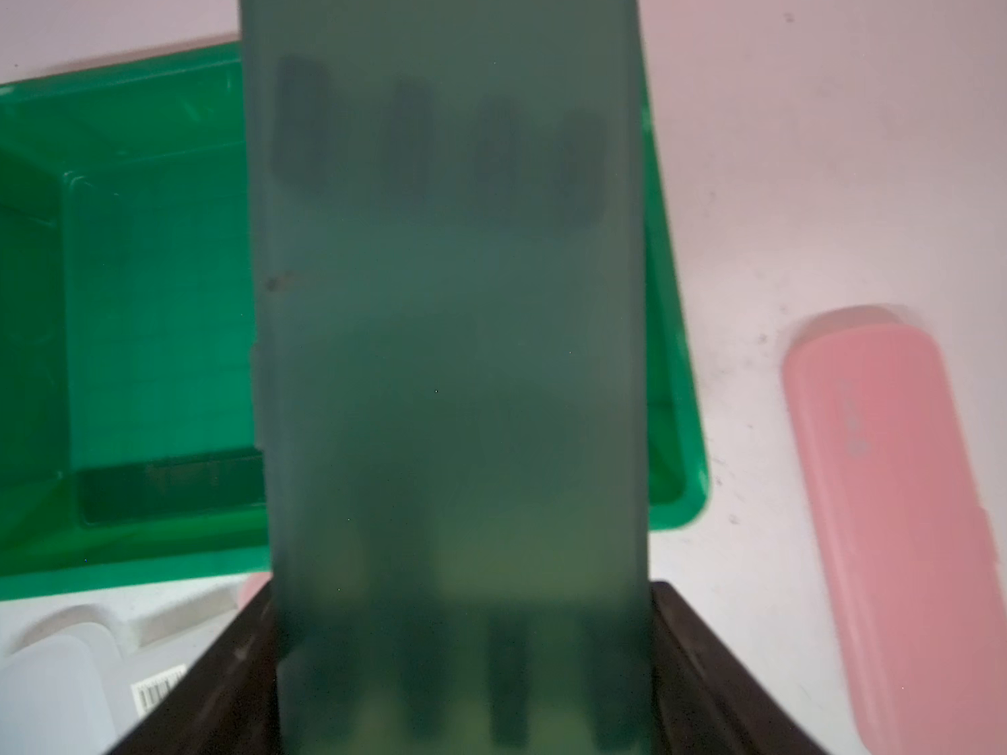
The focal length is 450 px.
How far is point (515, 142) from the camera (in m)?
0.069
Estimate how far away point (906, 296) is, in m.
0.270
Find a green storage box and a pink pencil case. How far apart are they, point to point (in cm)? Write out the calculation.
Green storage box: pixel (102, 461), depth ≈ 27.8 cm
Pink pencil case: pixel (900, 523), depth ≈ 25.7 cm
Offset in the image plane ≈ 47.3 cm
Depth offset = 27.8 - 25.7 = 2.1 cm
Distance = √(offset in the image plane² + depth offset²) = √(47.3² + 2.1²) = 47.3 cm
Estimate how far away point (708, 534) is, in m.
0.262
